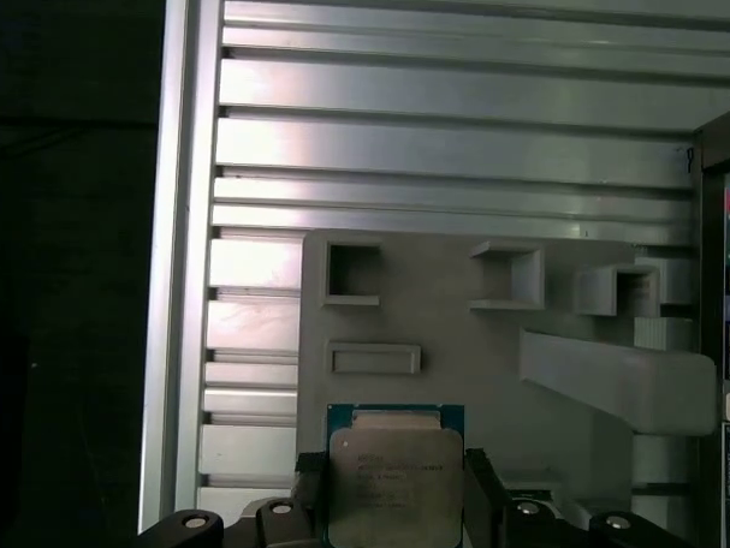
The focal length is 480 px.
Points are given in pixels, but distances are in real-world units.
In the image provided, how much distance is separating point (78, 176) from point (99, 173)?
0.160 ft

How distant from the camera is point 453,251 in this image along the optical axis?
0.309 metres

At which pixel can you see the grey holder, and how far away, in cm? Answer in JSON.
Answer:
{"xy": [466, 351], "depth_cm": 30.5}

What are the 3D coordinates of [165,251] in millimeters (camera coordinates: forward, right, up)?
(307, -128, 14)

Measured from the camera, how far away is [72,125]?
1.119 m

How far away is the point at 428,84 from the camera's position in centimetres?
32.1

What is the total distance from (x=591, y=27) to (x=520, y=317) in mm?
206

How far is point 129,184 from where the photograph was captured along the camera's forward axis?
3.747 feet

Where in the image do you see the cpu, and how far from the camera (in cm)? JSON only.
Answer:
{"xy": [397, 502], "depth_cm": 14.8}

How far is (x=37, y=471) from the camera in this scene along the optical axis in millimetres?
1096

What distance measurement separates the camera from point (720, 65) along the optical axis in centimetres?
32.9

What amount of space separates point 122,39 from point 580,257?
124.8 cm

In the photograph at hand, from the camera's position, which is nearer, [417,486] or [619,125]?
[417,486]

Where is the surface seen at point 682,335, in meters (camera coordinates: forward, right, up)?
(0.318, 0.214, -0.042)

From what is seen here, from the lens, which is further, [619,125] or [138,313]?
[138,313]

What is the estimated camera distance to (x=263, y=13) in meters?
0.319

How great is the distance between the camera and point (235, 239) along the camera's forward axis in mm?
312

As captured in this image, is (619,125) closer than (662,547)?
No

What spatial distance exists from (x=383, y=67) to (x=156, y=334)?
0.753ft
